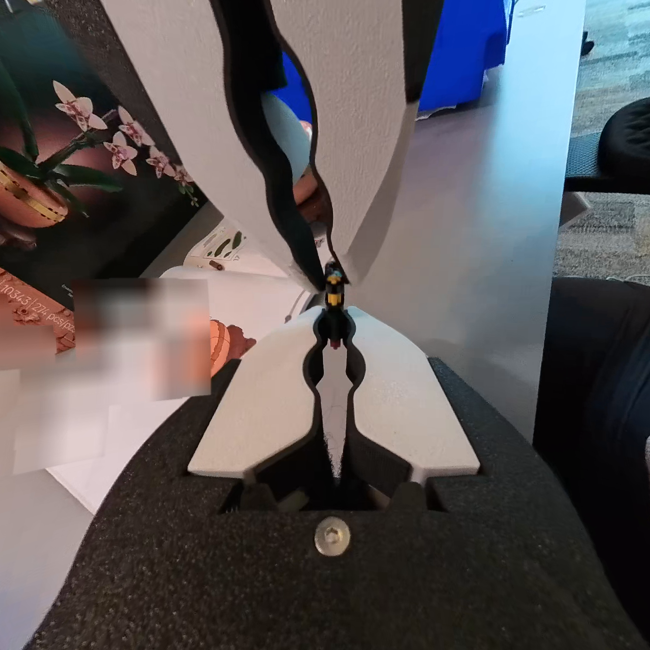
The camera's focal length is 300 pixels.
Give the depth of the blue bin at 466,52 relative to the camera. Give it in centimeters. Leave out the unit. 27.5
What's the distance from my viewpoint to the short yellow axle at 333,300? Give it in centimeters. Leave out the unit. 11.7
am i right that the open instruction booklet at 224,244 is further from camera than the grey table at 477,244 Yes
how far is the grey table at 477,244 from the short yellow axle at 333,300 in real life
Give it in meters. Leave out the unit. 0.144
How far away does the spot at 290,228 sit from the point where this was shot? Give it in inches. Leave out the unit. 3.6
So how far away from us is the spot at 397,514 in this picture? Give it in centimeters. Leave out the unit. 5.1
